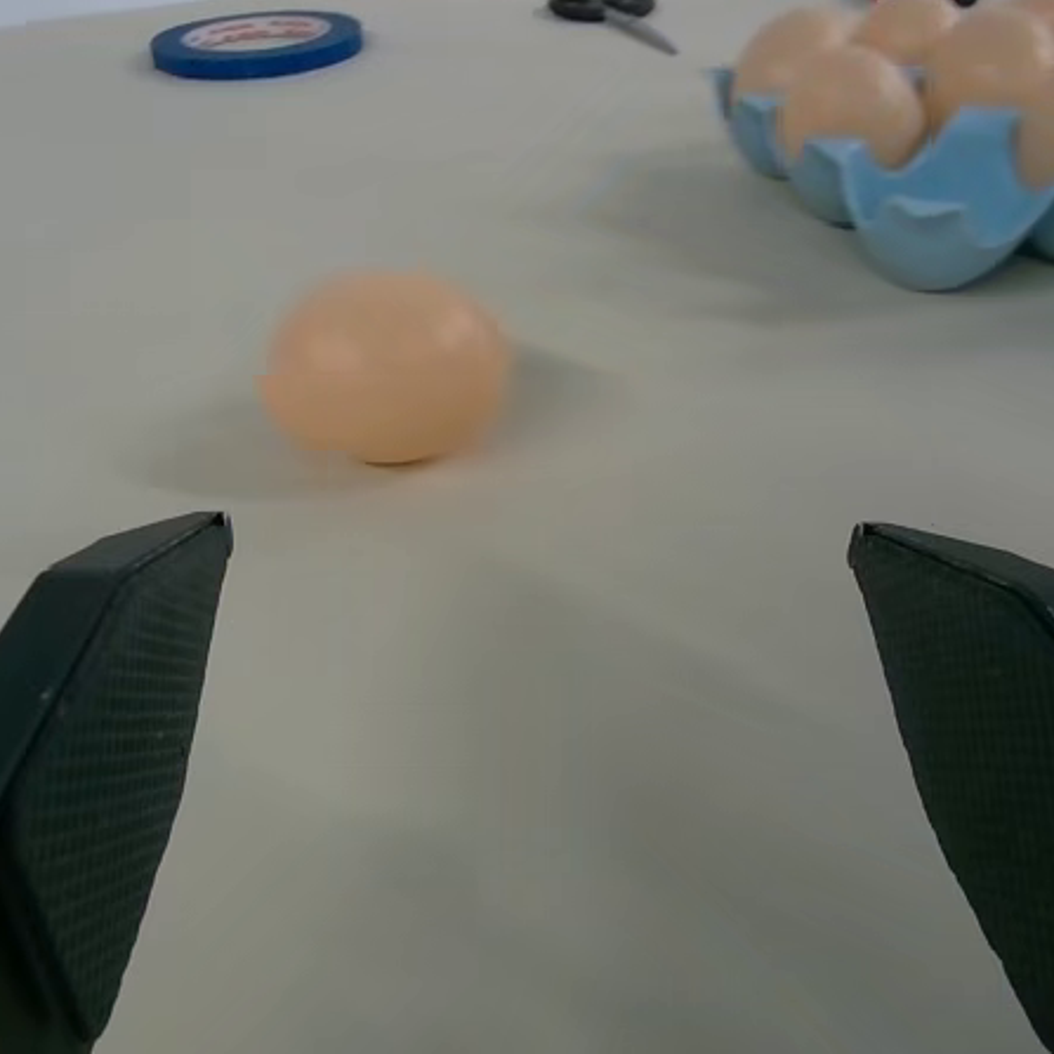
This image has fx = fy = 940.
Is the egg at x=387, y=369's width under 8 centimetres? (Y/N) -> Y
